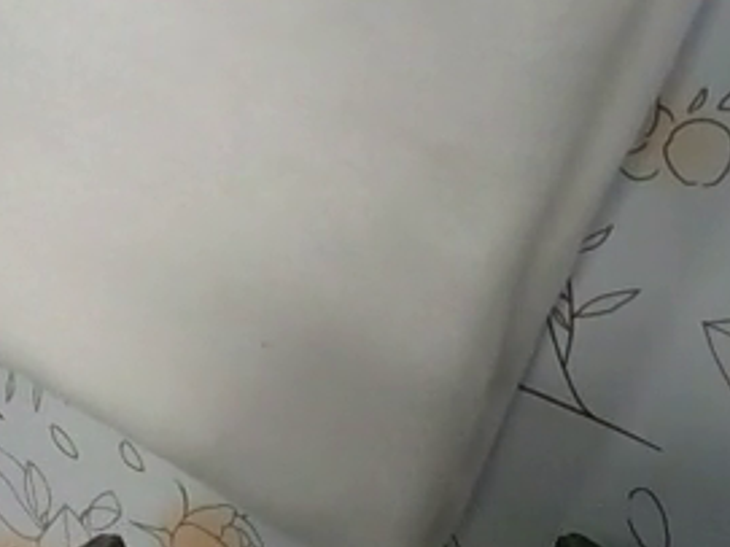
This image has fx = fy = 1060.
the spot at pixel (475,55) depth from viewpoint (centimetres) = 13
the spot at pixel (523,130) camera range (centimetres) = 13
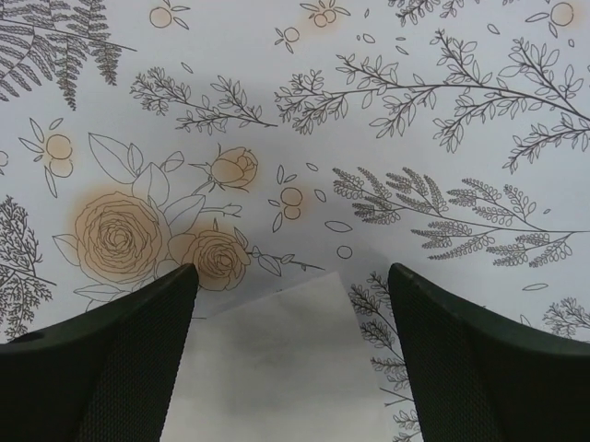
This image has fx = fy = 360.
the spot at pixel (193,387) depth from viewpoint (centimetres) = 16
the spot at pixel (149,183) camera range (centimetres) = 15
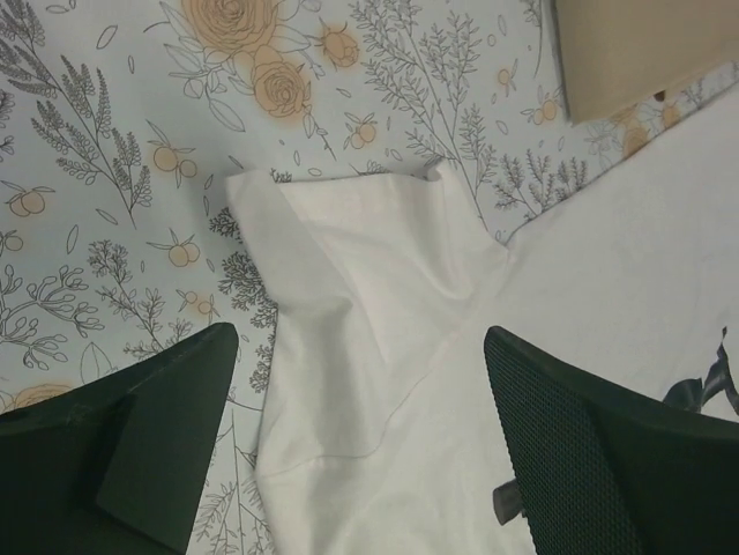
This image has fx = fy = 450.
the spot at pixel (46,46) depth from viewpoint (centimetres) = 19
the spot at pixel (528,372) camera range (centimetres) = 11
